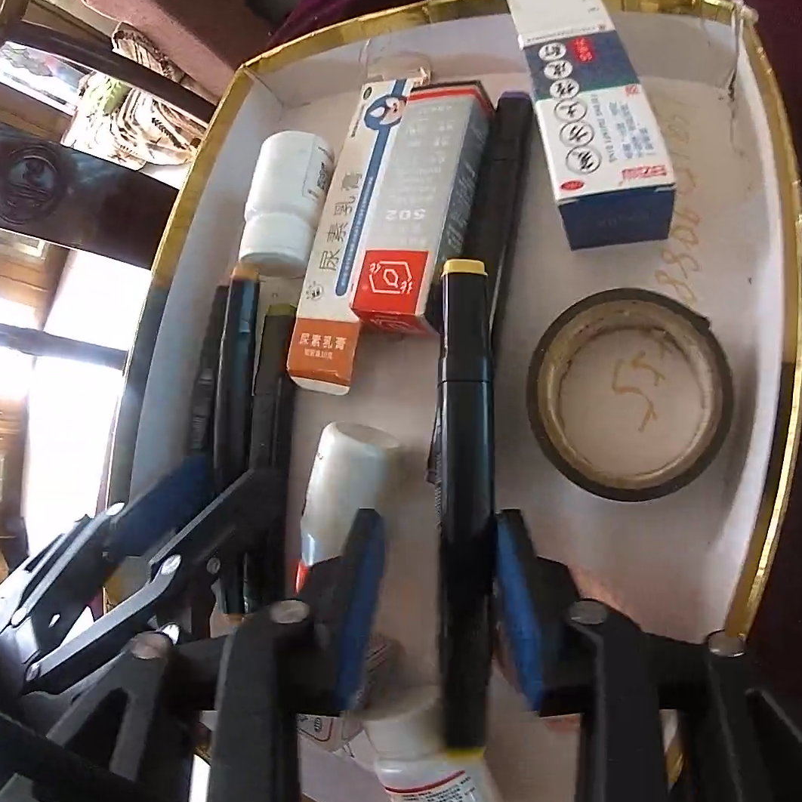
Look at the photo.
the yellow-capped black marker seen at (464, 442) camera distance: 11.5 cm
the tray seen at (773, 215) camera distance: 9.7 cm
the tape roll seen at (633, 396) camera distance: 12.5 cm
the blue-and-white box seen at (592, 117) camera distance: 10.5 cm
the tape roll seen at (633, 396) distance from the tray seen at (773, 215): 7.0 cm
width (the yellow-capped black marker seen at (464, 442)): 1.4 cm
